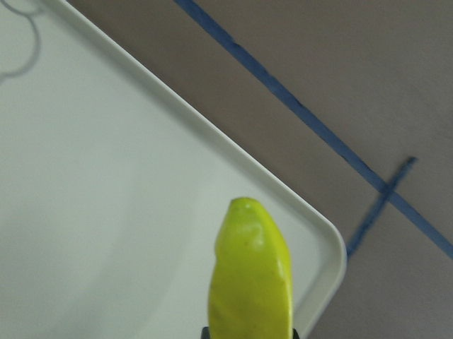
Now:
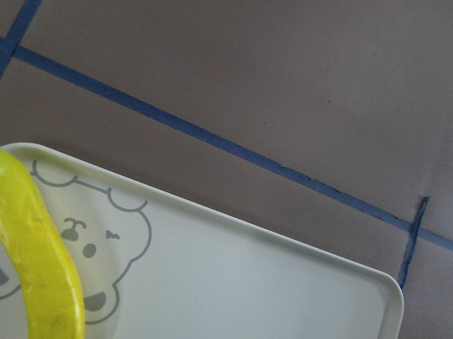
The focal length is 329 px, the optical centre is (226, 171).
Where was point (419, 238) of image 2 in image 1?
[388, 203]
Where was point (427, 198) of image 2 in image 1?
[415, 160]
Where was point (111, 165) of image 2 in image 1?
out of view
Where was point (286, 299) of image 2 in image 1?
[194, 206]
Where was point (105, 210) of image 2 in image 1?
out of view
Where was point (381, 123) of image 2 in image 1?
[385, 48]
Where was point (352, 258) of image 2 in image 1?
[294, 193]
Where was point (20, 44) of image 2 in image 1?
out of view
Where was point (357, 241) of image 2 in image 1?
[308, 176]
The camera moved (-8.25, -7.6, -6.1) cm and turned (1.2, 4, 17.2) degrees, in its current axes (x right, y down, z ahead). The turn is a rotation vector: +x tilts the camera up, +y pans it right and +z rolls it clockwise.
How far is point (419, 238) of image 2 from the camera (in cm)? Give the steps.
In image 1: (388, 203)
Lens distortion: small
Corrected for the turn = (388, 203) rotated by (-1.2, -4, -17.2) degrees = (364, 164)
Disparity in y = 164 − 238 = -74 px
Pixels from centre = 164 − 171 = -7 px
Depth = (focal length × move down − pixels from centre × move ahead) / disparity = (329 × (-7.6) − (-7) × (-6.1)) / (-74) = (-2500.4 − 42.7) / (-74) = -2543.1 / (-74) = 34.4 cm
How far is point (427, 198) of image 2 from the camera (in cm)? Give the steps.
In image 1: (415, 160)
Lens distortion: small
Corrected for the turn = (415, 160) rotated by (-1.2, -4, -17.2) degrees = (375, 117)
Disparity in y = 117 − 198 = -81 px
Pixels from centre = 117 − 171 = -54 px
Depth = (focal length × move down − pixels from centre × move ahead) / disparity = (329 × (-7.6) − (-54) × (-6.1)) / (-81) = (-2500.4 − 329.4) / (-81) = -2829.8 / (-81) = 34.9 cm
